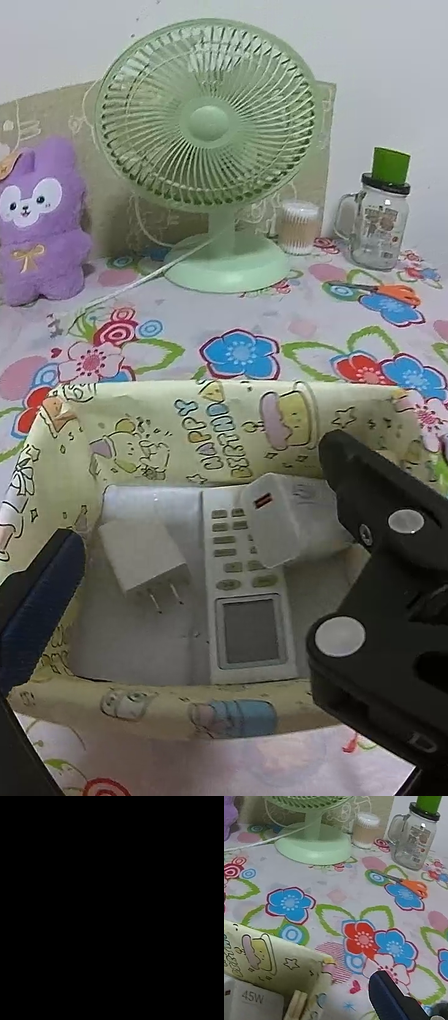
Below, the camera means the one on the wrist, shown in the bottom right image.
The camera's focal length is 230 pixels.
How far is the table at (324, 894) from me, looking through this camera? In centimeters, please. 38.8 cm from the camera.
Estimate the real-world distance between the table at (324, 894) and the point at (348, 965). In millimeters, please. About 141 mm, straight-line.
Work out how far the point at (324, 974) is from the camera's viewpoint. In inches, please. That's 6.7 in.
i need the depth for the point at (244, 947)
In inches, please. It's about 7.4 in away.
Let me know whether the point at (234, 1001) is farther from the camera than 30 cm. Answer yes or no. No.
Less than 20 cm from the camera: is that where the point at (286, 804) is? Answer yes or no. No.
